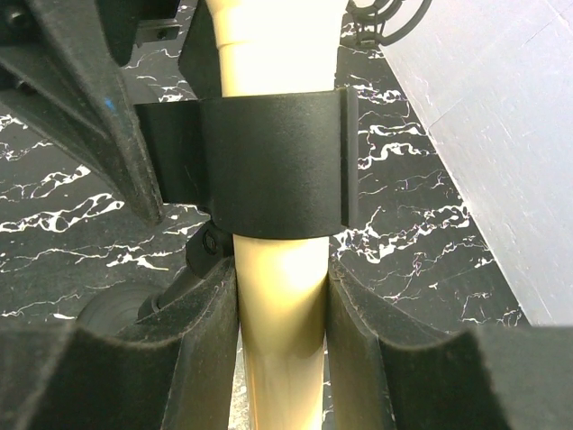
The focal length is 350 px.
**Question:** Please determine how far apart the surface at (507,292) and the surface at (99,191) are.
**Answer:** ~0.587m

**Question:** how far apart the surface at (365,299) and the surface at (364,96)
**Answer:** ~0.572m

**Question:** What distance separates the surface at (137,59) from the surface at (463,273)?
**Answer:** ~0.570m

